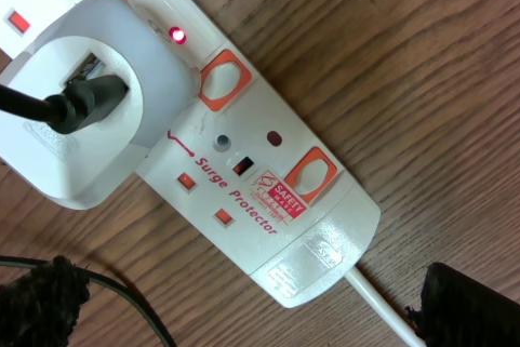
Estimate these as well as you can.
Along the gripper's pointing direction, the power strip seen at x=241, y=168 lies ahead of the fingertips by 57mm.
